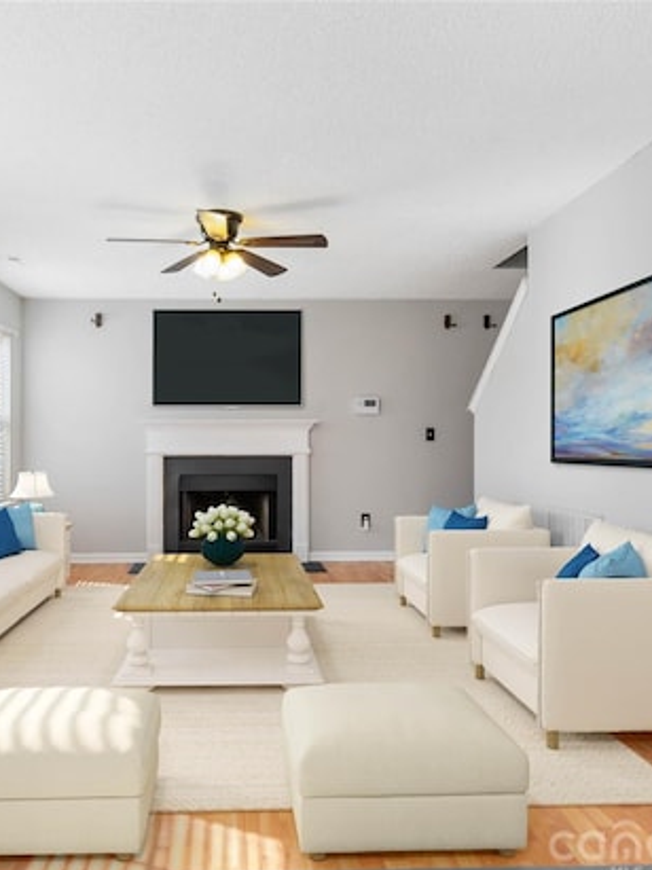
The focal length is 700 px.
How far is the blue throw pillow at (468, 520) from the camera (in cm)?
475.0
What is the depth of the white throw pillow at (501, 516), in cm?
461.3
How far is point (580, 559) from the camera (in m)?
3.281
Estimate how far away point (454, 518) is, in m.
4.984
